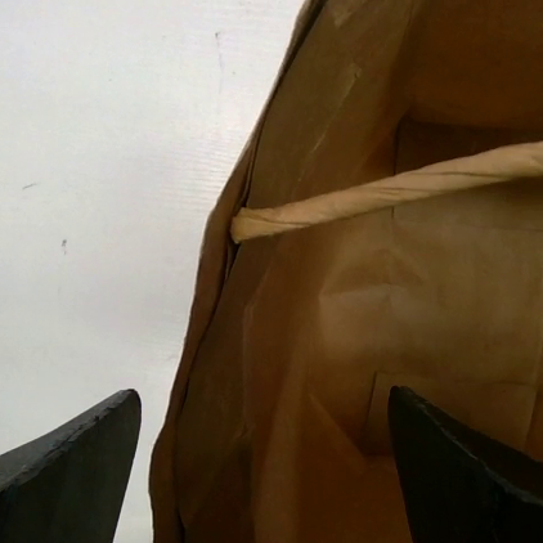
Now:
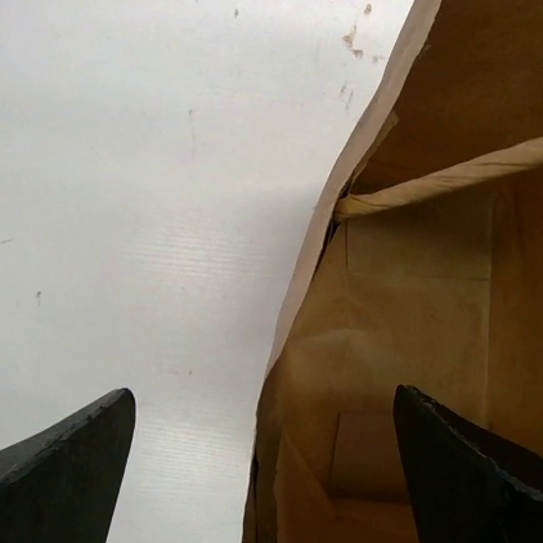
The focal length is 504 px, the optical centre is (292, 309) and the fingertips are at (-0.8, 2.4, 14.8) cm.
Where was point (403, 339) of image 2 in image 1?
[451, 294]
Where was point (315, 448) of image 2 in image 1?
[347, 406]
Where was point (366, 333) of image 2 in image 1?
[408, 289]
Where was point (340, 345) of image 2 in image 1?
[378, 301]
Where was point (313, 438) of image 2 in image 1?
[344, 397]
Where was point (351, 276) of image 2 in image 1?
[397, 224]
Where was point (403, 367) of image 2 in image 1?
[448, 325]
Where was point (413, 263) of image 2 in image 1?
[469, 210]
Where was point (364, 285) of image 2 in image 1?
[411, 234]
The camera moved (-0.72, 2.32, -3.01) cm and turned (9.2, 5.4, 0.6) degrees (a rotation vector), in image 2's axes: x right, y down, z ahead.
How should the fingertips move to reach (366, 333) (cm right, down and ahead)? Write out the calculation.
In image 1: (408, 289)
Lens distortion: small
With the camera's turn undone = (408, 289) rotated by (-9.2, -5.4, -0.6) degrees = (360, 369)
Shift in y = 369 - 333 = 36 px
Pixels from centre = 369 - 309 = 60 px
Depth = (focal length * move down - pixels from centre * move ahead) / shift = (504 * 2.32 - 60 * (-3.01)) / 36 = (1169.28 - (-180.6)) / 36 = 1349.88 / 36 = 37.5 cm
Right of the camera = (x - centre x) * depth / focal length = (366 - 292) * 37.5 / 504 = 5.5 cm
Down from the camera = (y - centre y) * depth / focal length = (333 - 309) * 37.5 / 504 = 1.8 cm
Offset = (right, down, depth) - fingertips = (5.5, 1.8, 37.5) - (-0.8, 2.4, 14.8) = (6.3, -0.6, 22.7) cm
If I closed now, would that point be between the fingertips? no
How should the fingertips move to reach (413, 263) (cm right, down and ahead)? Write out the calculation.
In image 1: (469, 210)
Lens distortion: small
With the camera's turn undone = (469, 210) rotated by (-9.2, -5.4, -0.6) degrees = (414, 292)
Shift in y = 292 - 263 = 29 px
Pixels from centre = 292 - 309 = -17 px
Depth = (focal length * move down - pixels from centre * move ahead) / shift = (504 * 2.32 - (-17) * (-3.01)) / 29 = (1169.28 - 51.17) / 29 = 1118.11 / 29 = 38.6 cm
Right of the camera = (x - centre x) * depth / focal length = (413 - 292) * 38.6 / 504 = 9.3 cm
Down from the camera = (y - centre y) * depth / focal length = (263 - 309) * 38.6 / 504 = -3.5 cm
Offset = (right, down, depth) - fingertips = (9.3, -3.5, 38.6) - (-0.8, 2.4, 14.8) = (10.1, -5.9, 23.8) cm
If I closed now, would that point be between the fingertips? no
